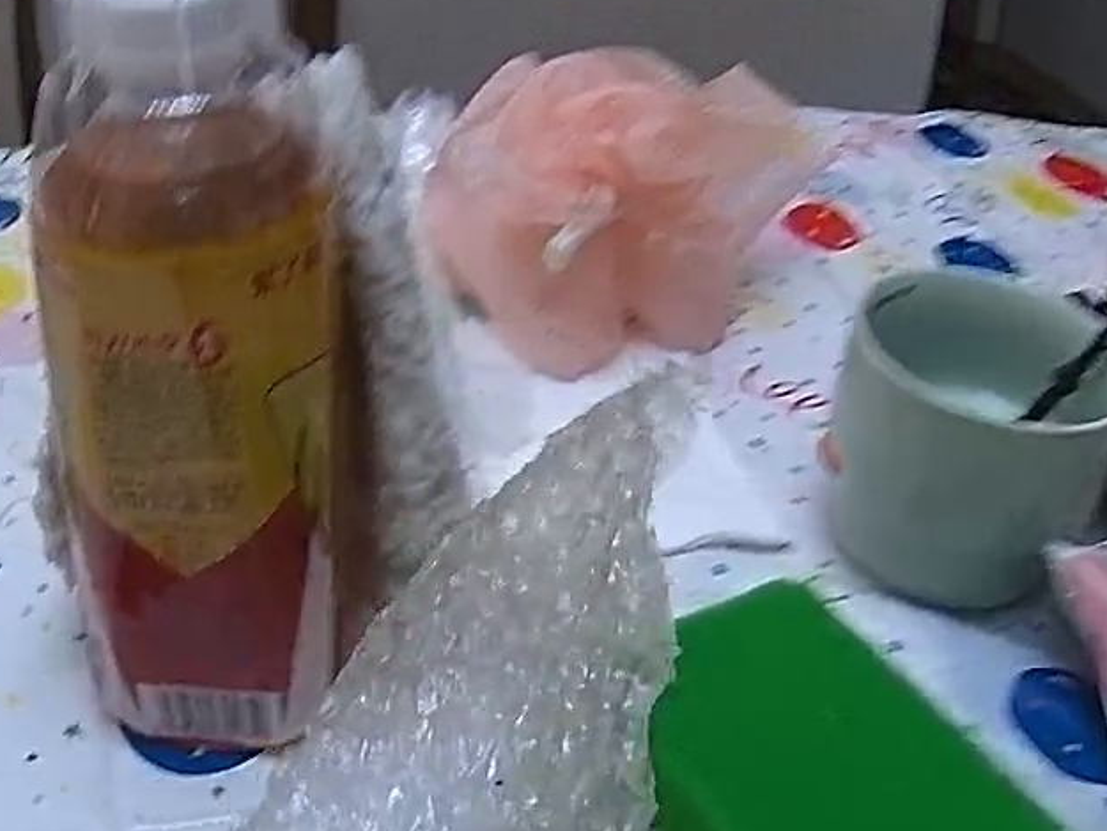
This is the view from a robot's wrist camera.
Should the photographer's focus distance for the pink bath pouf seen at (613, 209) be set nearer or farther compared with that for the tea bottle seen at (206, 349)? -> farther
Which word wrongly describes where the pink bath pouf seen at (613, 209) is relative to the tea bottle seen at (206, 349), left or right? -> left
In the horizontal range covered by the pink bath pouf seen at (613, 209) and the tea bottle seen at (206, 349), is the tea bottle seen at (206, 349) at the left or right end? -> left
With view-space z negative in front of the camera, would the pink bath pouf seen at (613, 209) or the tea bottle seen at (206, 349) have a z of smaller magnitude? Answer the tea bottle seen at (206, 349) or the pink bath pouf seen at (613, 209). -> the tea bottle
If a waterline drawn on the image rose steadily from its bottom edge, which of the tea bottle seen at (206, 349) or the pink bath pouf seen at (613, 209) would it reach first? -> the tea bottle
